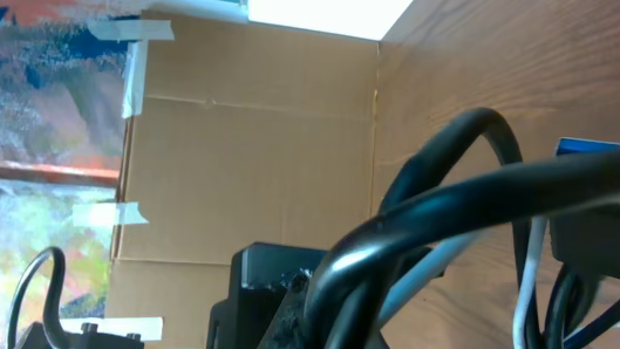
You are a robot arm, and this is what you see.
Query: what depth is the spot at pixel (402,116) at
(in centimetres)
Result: 81.5 centimetres
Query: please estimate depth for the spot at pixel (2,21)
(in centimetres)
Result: 86.3 centimetres
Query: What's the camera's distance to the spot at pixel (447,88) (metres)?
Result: 0.638 metres
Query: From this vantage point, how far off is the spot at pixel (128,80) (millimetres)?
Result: 900 millimetres
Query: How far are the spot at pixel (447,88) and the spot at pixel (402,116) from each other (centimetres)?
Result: 18.1 centimetres
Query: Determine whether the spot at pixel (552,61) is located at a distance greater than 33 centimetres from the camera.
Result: yep
